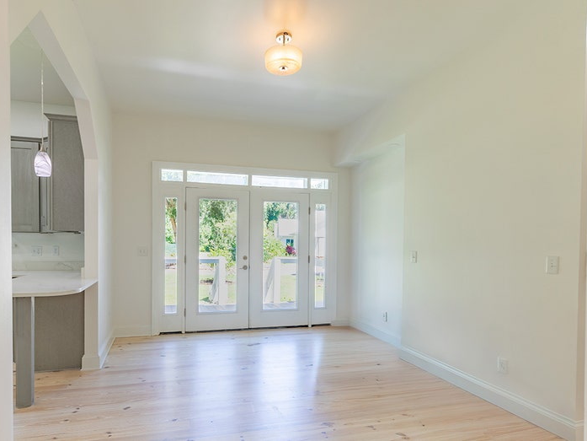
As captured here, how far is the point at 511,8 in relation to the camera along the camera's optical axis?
8.51ft

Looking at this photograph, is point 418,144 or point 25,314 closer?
point 25,314

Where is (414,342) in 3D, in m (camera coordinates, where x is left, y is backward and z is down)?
(-1.28, -3.71, 1.30)

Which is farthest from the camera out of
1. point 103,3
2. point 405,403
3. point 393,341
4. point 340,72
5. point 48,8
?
point 393,341

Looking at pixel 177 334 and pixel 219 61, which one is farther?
pixel 177 334

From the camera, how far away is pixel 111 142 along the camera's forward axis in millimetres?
4221

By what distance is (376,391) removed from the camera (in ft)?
9.88

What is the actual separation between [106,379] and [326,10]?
3.63 meters

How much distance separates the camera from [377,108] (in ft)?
14.3

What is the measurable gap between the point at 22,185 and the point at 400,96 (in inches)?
173

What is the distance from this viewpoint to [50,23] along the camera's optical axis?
1.81 meters

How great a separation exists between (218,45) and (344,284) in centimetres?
380

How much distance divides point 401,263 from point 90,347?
3.59 meters

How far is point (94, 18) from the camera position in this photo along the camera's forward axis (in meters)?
2.51

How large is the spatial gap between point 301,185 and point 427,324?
2596 mm

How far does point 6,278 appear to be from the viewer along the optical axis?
784 mm

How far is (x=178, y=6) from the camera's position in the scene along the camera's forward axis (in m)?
2.42

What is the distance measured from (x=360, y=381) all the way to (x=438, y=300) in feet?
3.58

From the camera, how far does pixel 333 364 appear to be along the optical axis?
361cm

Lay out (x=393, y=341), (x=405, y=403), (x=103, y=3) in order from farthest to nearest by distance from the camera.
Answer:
1. (x=393, y=341)
2. (x=405, y=403)
3. (x=103, y=3)

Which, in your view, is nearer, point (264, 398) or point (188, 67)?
point (264, 398)

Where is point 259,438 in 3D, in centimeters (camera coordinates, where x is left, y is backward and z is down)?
(23, -222, 144)

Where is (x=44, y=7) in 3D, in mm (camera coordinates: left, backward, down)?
(1339, -1707, -1143)
